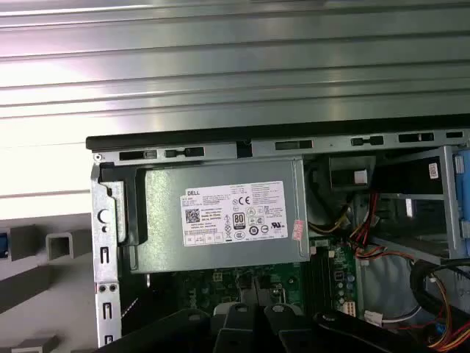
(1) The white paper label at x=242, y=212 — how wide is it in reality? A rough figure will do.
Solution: 4 centimeters
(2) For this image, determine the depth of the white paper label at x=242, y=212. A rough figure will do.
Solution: 22 centimeters
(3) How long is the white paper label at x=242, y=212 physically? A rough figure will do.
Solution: 8 centimeters
